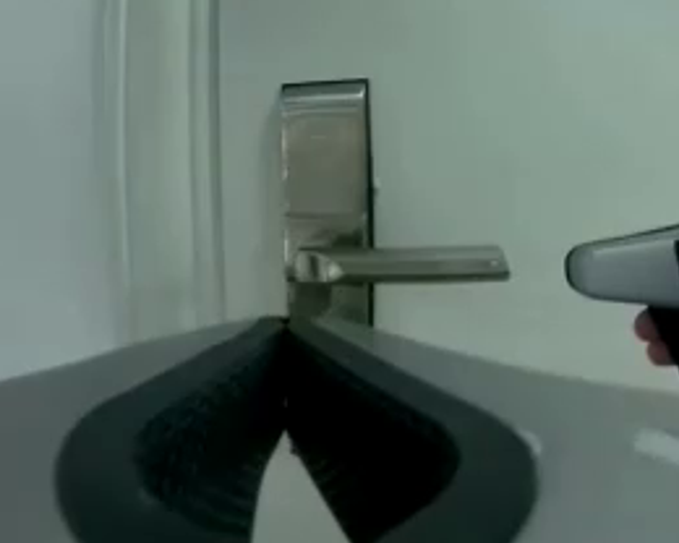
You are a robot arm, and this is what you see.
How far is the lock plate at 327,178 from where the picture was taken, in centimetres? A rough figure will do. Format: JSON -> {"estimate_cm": 29}
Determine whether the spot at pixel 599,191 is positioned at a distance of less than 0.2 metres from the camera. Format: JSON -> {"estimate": false}
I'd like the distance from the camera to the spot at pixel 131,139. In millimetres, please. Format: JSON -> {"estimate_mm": 303}
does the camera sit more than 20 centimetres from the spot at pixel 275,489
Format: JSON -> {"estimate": true}
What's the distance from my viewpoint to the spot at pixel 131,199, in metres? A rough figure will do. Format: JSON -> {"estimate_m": 0.32}
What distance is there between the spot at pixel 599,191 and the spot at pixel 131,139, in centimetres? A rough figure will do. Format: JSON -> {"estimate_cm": 38}
